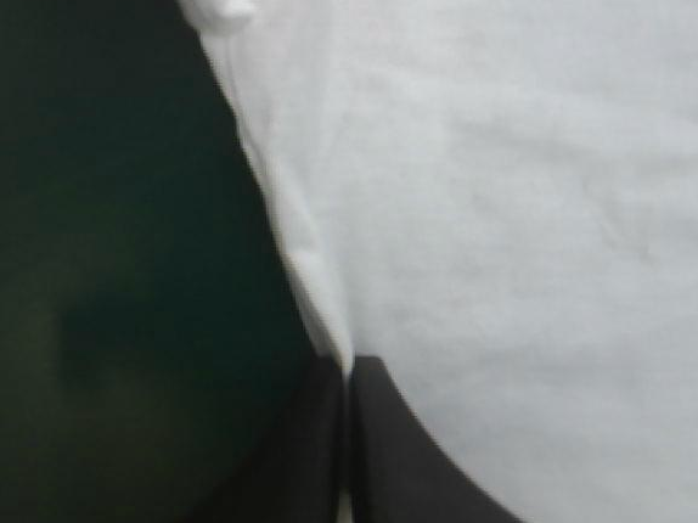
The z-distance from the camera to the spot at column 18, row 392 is 0.121 m.
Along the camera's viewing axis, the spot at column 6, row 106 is 0.109 m out.
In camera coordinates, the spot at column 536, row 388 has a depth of 0.128 m.
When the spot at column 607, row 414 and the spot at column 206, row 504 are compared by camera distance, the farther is the spot at column 607, row 414.
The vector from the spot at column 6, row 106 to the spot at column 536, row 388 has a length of 0.117 m.
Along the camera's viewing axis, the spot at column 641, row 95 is 0.117 m out.
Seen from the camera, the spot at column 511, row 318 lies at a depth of 0.124 m.
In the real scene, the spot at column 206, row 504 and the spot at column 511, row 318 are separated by 0.075 m, point to point.
